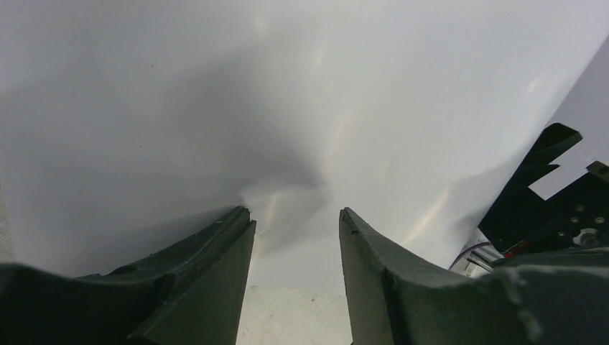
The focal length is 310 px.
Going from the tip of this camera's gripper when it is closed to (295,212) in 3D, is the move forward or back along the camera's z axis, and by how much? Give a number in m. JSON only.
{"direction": "forward", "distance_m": 0.026}

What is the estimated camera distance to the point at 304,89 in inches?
5.39

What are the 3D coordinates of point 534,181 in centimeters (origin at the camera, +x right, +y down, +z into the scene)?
(18.5, 0.4, 24.6)

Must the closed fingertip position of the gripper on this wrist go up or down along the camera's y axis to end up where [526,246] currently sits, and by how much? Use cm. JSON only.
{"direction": "down", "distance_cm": 3.6}

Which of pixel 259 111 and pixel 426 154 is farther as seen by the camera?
pixel 426 154

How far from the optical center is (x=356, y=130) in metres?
0.175

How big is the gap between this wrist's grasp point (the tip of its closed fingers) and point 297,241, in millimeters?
49

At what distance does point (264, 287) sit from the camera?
0.193m

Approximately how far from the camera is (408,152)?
0.703 ft

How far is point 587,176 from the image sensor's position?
0.227 metres

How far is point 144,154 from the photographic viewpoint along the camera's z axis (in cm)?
10.4

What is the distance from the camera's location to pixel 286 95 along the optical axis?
0.432 feet

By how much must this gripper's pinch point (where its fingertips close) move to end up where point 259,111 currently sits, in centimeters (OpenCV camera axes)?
(-1.2, -4.3, -2.3)

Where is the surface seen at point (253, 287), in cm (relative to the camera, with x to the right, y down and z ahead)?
(-2.9, 6.6, 18.4)

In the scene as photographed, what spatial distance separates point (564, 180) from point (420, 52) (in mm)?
167

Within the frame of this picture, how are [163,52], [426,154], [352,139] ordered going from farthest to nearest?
[426,154], [352,139], [163,52]

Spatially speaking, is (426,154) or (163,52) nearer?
(163,52)

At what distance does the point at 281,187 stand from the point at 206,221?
0.041 m

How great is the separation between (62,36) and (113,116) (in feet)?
0.077

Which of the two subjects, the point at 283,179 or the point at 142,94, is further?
the point at 283,179

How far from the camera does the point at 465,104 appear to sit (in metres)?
0.212

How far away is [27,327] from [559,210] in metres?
0.293

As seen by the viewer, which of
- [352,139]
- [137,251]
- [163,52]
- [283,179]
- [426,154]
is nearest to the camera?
[163,52]

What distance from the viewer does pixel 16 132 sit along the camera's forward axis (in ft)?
0.260

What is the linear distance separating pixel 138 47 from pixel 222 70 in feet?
0.090

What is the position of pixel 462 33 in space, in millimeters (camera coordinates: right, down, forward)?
(94, -84, 181)

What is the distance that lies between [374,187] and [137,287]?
0.586 ft
